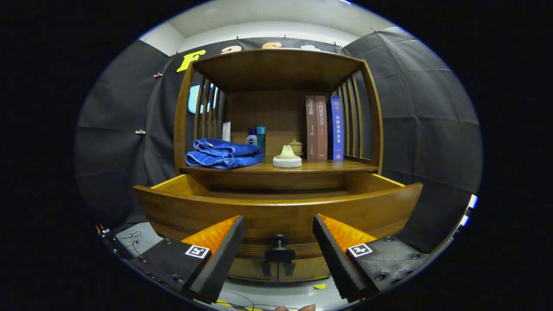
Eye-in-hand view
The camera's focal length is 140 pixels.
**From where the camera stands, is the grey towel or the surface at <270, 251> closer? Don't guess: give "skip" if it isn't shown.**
skip

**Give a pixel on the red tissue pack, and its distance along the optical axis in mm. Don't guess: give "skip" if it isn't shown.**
skip

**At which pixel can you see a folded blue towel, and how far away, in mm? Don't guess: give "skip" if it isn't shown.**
<224, 153>, 332 mm

